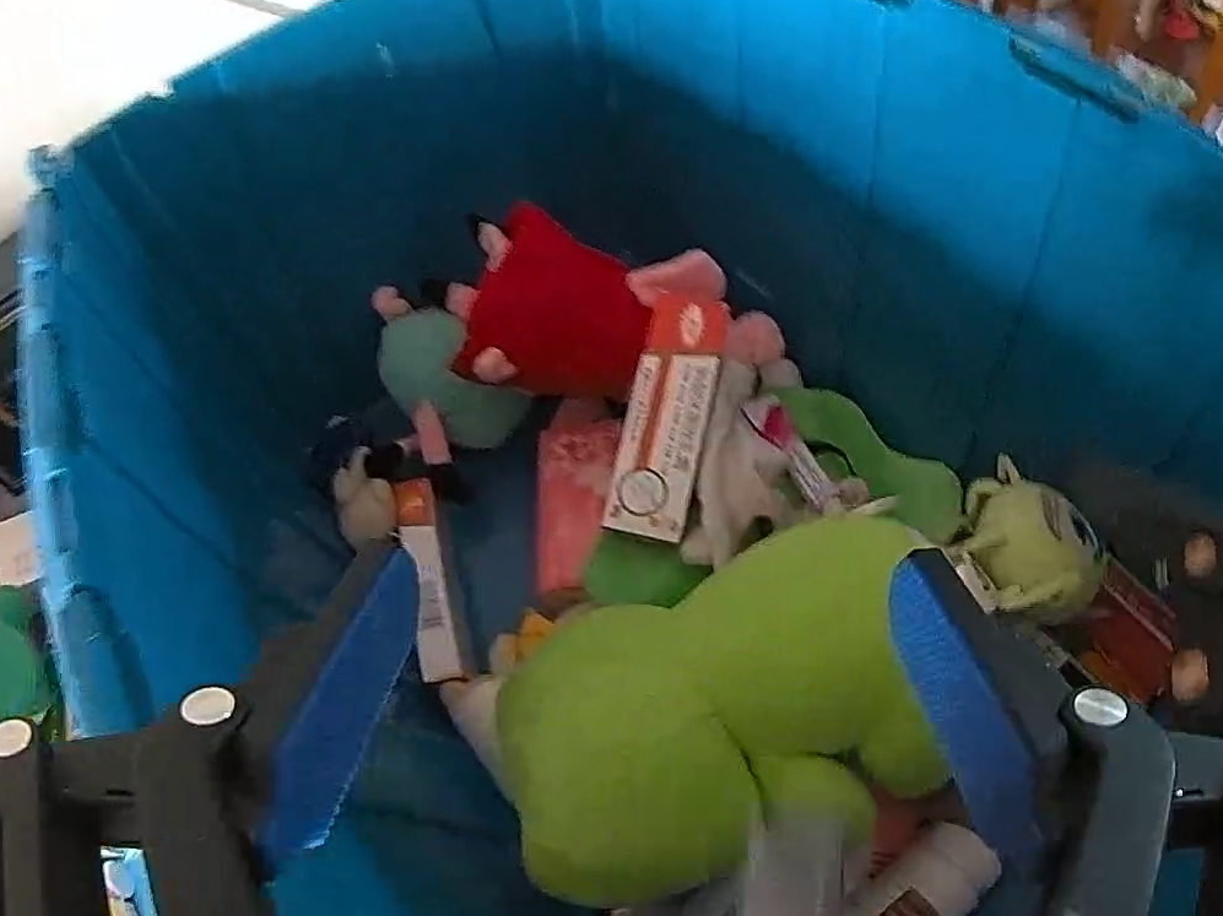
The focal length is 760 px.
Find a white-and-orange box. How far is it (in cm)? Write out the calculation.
Pixel: (670, 434)
Opposite edges: (641, 537), (694, 298)
Size in pixels = sqrt((694 - 641)^2 + (537 - 298)^2) = 245 px
Actual size: about 13.3 cm
Depth = focal length * actual size / size in pixels = 760 * 13.3 / 245 = 41.3 cm
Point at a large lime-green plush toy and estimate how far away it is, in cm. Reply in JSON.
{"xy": [701, 692], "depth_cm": 25.2}
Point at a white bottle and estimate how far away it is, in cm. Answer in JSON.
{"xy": [921, 888], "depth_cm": 24.6}
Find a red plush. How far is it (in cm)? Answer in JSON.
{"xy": [547, 312], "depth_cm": 40.9}
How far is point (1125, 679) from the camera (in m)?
0.288
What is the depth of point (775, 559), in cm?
28.4
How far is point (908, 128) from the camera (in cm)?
34.0
